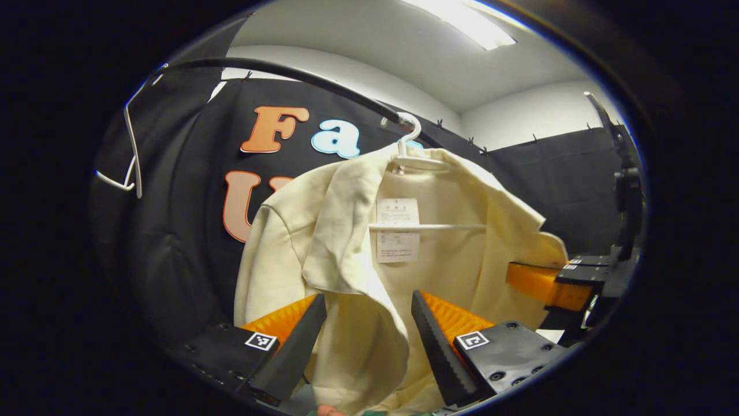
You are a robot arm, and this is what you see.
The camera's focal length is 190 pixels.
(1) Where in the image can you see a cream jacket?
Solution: (369, 260)
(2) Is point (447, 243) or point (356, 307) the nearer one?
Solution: point (356, 307)
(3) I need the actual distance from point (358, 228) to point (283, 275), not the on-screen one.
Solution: approximately 11.5 cm
